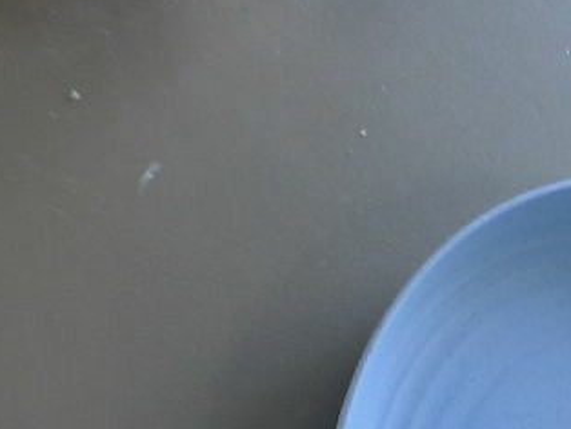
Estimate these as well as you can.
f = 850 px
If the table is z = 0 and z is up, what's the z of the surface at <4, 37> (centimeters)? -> Measured up from the table, the surface at <4, 37> is at 0.0 centimetres.
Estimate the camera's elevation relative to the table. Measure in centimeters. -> The lens's height over the table is 20.5 centimetres.
